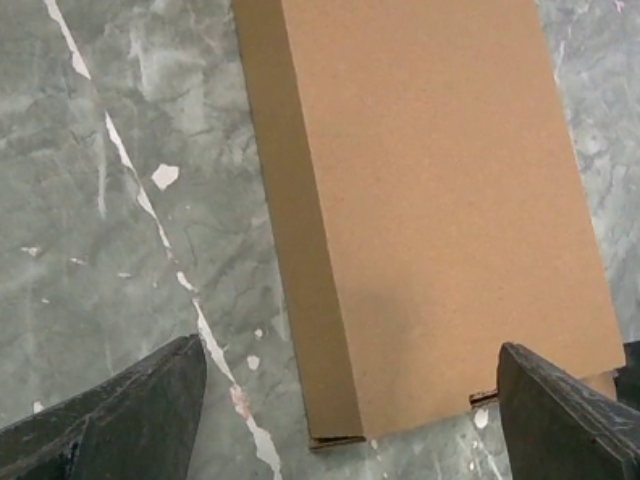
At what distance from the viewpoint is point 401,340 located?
0.179 m

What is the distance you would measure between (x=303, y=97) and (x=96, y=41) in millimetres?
62

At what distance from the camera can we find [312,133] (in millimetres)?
183

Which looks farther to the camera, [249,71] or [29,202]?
[249,71]

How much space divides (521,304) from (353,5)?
4.42 inches

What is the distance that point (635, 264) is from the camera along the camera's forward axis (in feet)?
1.052

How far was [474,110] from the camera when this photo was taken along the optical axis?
224 mm

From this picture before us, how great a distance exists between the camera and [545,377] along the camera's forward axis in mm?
114

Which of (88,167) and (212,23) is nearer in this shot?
(88,167)

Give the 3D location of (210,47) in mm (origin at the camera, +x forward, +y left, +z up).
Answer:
(210, 35, 62)

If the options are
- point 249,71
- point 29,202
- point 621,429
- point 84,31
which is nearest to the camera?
point 621,429

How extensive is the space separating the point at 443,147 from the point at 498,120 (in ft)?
0.111

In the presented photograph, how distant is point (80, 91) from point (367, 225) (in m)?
0.088

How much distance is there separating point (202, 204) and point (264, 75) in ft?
0.149

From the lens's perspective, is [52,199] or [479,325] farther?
[479,325]

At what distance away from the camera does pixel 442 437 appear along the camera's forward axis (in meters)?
0.218

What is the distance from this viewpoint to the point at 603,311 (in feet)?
0.776

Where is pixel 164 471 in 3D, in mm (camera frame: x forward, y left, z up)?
(118, 29, -44)

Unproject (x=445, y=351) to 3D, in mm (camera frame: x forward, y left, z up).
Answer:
(186, -38, -33)

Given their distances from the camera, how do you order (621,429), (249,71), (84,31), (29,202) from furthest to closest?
(249,71), (84,31), (29,202), (621,429)

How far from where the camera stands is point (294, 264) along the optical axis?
192 mm

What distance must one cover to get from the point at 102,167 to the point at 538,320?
147 mm

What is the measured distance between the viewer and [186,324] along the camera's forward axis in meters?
0.179
